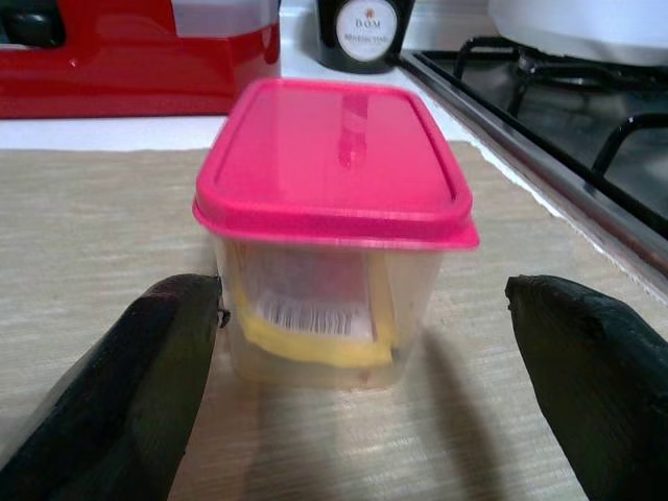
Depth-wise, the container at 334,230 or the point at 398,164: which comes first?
The container at 334,230.
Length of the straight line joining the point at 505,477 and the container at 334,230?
0.074 meters.
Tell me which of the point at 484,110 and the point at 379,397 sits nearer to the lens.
The point at 379,397.
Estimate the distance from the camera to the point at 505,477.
0.103 meters.
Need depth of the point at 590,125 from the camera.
0.294 meters.
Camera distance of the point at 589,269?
0.172 meters.
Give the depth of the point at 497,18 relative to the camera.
0.351 meters.
